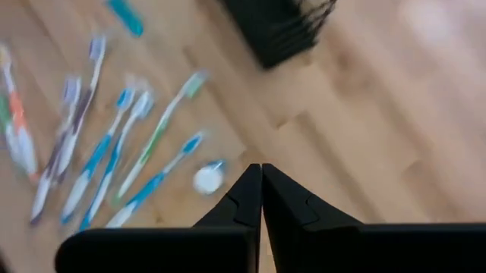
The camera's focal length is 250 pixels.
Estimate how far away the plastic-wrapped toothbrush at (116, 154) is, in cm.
30.8
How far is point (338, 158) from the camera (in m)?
0.30
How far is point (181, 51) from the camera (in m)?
0.32
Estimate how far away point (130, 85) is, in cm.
31.7
